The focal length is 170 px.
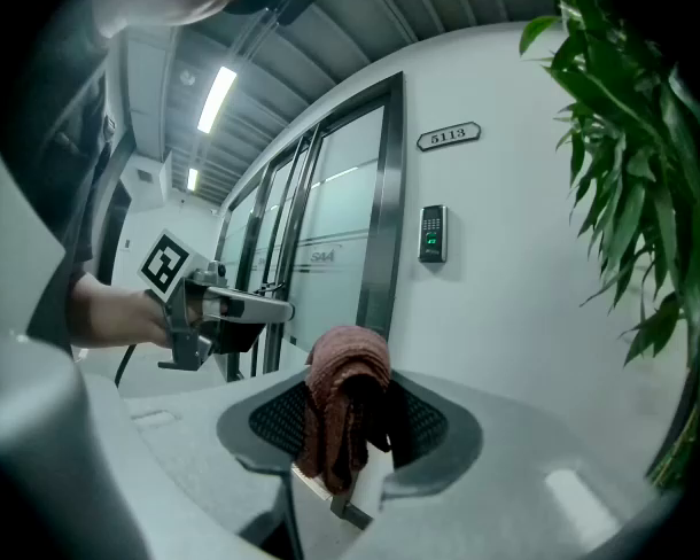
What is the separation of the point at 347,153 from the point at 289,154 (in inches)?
42.39

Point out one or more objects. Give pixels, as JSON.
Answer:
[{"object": "reddish-brown cloth", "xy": [345, 382]}]

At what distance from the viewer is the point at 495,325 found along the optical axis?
37.9 cm

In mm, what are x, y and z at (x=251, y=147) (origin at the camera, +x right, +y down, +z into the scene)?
(-1724, -2332, 2378)

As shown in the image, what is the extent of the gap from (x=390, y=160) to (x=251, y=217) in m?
1.668

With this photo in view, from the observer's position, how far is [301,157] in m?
1.355

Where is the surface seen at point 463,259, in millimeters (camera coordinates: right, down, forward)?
(338, -60, 465)

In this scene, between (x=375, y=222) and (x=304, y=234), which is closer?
(x=375, y=222)

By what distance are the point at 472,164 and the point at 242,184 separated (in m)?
3.735

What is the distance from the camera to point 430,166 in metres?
0.571

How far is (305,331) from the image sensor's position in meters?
0.935

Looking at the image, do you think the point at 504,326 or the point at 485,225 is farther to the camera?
the point at 485,225

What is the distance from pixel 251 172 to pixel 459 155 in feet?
10.773

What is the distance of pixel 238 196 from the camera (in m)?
2.851

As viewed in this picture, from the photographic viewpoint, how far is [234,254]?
91.16 inches

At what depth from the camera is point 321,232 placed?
1.000 m

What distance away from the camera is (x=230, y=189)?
3.648m

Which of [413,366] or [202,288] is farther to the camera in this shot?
[413,366]
